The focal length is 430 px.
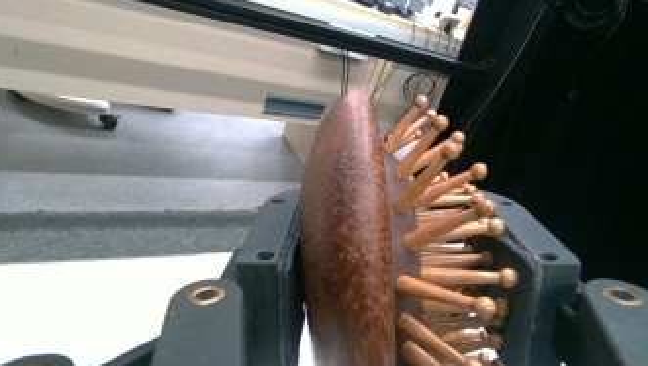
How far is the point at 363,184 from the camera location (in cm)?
7.8

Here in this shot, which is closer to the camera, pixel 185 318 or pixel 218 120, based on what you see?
pixel 185 318

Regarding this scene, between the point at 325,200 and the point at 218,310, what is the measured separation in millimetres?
27

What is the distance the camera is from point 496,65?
1.224 m

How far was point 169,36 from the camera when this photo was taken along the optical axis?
1175 millimetres

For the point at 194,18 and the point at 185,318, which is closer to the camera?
the point at 185,318

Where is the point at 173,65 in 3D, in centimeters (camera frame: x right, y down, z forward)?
(-42.1, -32.9, 122.7)

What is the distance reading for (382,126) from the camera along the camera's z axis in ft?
5.295

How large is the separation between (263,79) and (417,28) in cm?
54.0

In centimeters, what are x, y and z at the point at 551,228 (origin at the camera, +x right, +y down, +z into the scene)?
(70.5, 14.0, 127.5)

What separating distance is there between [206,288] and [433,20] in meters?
1.661

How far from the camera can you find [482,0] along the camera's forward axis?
114.5cm

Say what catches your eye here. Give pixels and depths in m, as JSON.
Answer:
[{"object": "hairbrush", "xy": [351, 288], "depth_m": 0.071}]

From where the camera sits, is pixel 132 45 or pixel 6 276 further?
pixel 132 45

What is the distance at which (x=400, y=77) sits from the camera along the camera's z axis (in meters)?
1.508

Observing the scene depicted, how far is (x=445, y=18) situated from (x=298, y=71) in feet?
1.891

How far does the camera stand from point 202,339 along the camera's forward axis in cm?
6.2

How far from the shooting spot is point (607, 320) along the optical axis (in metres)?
0.063
